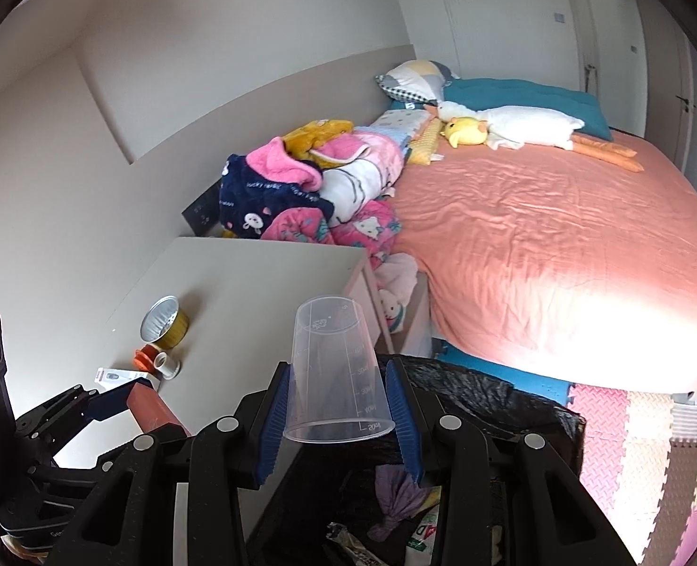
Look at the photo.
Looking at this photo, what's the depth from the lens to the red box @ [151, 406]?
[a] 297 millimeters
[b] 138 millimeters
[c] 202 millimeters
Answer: [b]
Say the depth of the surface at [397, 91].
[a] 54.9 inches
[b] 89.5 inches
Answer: [a]
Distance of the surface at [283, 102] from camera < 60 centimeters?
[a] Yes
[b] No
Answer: [b]
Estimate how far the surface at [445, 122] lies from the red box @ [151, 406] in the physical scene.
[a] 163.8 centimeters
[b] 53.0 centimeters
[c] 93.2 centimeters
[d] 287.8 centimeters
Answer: [a]
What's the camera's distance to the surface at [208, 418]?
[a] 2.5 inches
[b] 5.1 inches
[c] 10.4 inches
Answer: [c]
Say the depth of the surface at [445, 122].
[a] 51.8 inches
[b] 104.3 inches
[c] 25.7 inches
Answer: [a]
